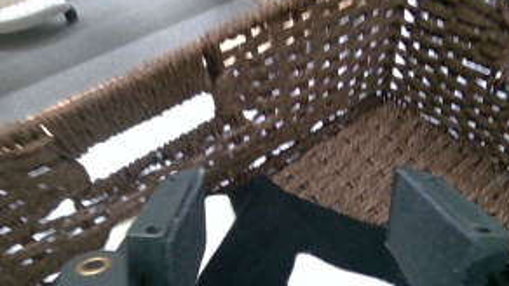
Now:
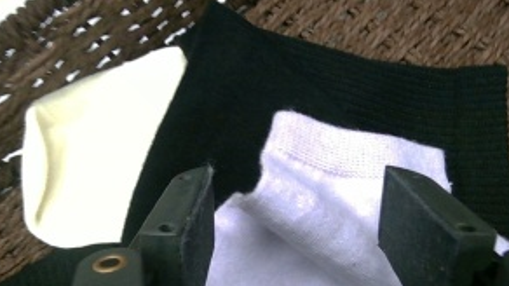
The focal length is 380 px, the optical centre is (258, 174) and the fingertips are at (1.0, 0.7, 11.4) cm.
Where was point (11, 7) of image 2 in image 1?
[125, 162]
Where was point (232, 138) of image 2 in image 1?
[266, 269]
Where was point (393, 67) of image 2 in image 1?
[379, 228]
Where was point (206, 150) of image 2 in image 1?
[246, 275]
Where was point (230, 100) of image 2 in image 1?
[266, 241]
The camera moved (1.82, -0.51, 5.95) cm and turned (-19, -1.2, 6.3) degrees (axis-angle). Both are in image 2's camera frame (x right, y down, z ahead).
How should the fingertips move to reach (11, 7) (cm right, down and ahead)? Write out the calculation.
Match in image 1: (125, 162)
Lens distortion: small
Corrected for the turn = (125, 162) rotated by (19, 1.2, -6.3) degrees = (118, 46)
Parallax in x = 118 - 11 = 107 px
Pixels from centre = 118 - 258 = -140 px
Depth = (focal length × move right - pixels from centre × move ahead) / parallax = (380 × 1.82 - (-140) × 5.95) / 107 = (691.6 - (-833)) / 107 = 1524.6 / 107 = 14.2 cm
Right of the camera ≈ -9.4 cm
Down from the camera ≈ -6.3 cm
Offset = (right, down, depth) - fingertips = (-9.4, -6.3, 14.2) - (1.0, 0.7, 11.4) = (-10.4, -7.0, 2.8) cm
Is that point where the fingertips would close? no
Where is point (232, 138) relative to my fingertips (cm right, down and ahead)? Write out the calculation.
Match in image 1: (266, 269)
Lens distortion: small
Corrected for the turn = (266, 269) rotated by (19, 1.2, -6.3) degrees = (277, 139)
Parallax in x = 277 - 232 = 45 px
Pixels from centre = 277 - 258 = 19 px
Depth = (focal length × move right - pixels from centre × move ahead) / parallax = (380 × 1.82 - 19 × 5.95) / 45 = (691.6 - 113.05) / 45 = 578.55 / 45 = 12.9 cm
Right of the camera = (x - centre x) × depth / focal length = (232 - 258) × 12.9 / 380 = -0.9 cm
Down from the camera = (y - centre y) × depth / focal length = (138 - 174) × 12.9 / 380 = -1.2 cm
Offset = (right, down, depth) - fingertips = (-0.9, -1.2, 12.9) - (1.0, 0.7, 11.4) = (-1.9, -1.9, 1.5) cm
Is that point where the fingertips would close? no
